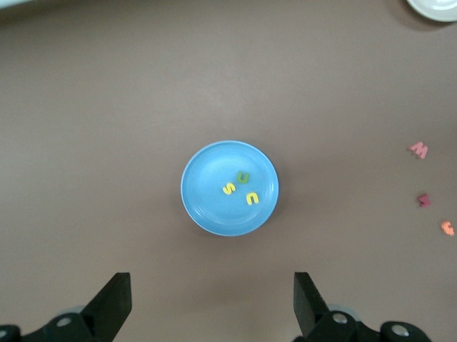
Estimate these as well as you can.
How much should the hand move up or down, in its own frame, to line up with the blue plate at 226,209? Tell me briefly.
You'd move 49 millimetres down.
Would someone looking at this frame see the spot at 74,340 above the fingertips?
No.
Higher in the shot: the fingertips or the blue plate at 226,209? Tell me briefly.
The blue plate at 226,209 is higher in the shot.
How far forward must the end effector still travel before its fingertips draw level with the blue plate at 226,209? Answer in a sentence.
To be level with the blue plate at 226,209, the gripper must still advance 415 millimetres.
